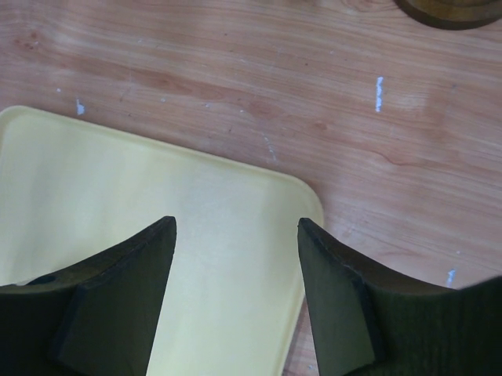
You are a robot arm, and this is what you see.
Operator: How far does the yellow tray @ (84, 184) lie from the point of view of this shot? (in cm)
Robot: 26.9
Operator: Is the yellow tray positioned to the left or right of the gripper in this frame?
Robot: left
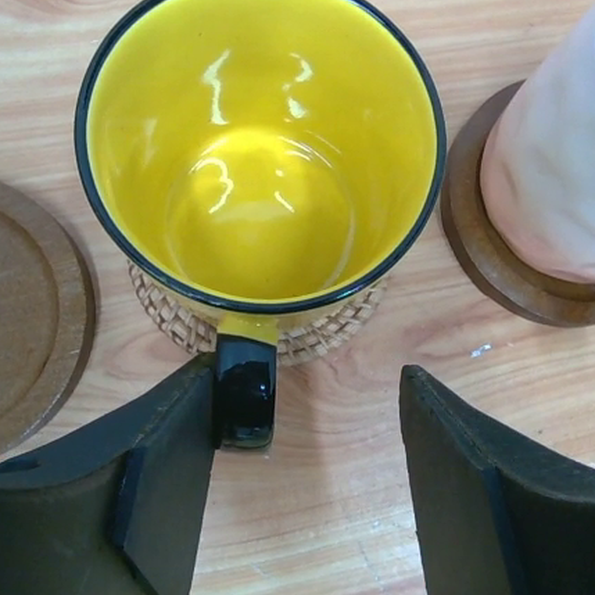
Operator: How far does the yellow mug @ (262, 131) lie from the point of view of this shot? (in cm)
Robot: 19.5
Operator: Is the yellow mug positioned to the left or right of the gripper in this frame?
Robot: left
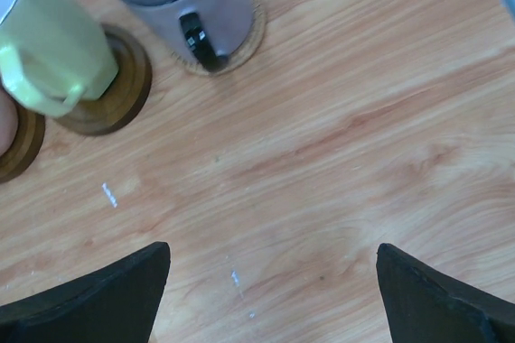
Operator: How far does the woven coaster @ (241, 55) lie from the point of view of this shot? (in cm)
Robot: 31.0
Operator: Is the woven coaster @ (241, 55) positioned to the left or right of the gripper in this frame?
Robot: left
